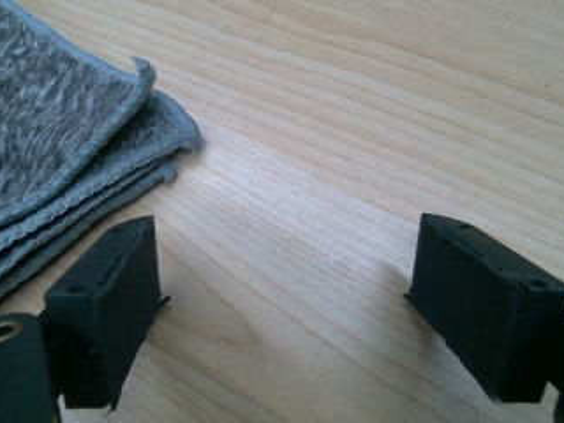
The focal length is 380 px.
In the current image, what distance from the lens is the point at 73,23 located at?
0.160m

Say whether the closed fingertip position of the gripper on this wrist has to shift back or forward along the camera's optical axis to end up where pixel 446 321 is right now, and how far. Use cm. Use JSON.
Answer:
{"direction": "back", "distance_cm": 3.2}

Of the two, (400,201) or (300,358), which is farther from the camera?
(400,201)

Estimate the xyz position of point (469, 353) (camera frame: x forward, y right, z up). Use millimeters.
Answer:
(74, 35, -27)

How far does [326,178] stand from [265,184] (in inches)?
0.81

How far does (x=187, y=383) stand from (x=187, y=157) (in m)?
0.071

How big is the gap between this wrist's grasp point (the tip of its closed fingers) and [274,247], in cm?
0.4

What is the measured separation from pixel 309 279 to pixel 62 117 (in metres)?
0.098

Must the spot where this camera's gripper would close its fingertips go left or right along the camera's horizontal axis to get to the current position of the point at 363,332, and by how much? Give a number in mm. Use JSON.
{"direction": "right", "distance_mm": 21}

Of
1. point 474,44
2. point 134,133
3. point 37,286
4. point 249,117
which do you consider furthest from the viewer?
point 474,44

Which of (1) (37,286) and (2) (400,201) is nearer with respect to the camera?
(1) (37,286)

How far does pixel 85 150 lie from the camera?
0.327ft

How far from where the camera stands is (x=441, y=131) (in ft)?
0.464

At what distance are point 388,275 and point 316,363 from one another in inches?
1.29

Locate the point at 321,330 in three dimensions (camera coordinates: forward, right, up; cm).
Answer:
(10.4, 1.0, -3.2)

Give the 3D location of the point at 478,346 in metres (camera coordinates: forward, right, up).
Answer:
(0.072, 0.035, -0.024)

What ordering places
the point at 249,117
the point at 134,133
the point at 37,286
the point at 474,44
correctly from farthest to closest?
1. the point at 474,44
2. the point at 249,117
3. the point at 134,133
4. the point at 37,286

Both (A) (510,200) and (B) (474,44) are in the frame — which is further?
(B) (474,44)

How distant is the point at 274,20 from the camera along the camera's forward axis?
16.8 centimetres

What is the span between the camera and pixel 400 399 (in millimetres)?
97

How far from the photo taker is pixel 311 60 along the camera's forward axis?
156 millimetres

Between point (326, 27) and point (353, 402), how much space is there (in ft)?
0.480

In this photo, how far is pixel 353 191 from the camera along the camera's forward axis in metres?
0.126

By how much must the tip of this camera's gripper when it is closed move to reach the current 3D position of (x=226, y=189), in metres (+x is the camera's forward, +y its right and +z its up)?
(0.010, -0.019, 0.016)

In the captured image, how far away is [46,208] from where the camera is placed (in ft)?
0.307

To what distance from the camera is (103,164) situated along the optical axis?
107mm

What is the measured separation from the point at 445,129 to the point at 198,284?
0.337 feet
